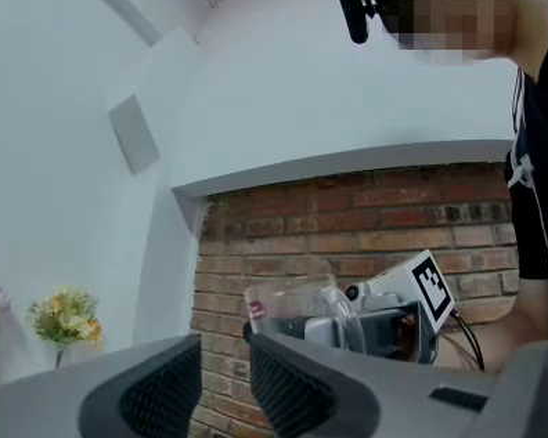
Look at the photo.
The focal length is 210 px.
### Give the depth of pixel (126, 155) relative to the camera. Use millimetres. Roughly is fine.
564 mm.

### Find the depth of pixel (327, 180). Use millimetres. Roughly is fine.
About 594 mm from the camera.

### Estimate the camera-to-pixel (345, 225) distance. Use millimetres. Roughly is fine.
Close to 534 mm.

